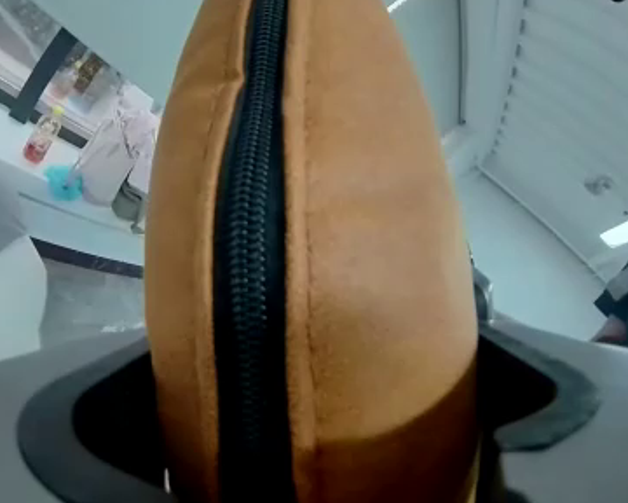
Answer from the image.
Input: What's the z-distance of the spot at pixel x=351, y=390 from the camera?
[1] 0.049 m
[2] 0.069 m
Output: 2
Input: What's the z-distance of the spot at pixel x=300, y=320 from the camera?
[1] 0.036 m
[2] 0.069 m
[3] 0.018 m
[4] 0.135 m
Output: 2
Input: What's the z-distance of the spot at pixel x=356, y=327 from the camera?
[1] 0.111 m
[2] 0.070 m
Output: 2
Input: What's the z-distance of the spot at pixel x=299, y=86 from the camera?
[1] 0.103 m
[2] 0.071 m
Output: 2
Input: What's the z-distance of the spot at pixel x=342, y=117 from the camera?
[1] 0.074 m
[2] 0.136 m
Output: 1
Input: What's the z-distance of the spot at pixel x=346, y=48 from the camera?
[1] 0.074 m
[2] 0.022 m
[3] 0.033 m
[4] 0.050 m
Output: 1
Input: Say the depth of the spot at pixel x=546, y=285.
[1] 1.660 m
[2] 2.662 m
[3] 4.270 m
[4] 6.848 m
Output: 2
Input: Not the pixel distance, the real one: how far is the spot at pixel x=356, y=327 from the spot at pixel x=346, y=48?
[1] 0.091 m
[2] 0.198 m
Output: 1
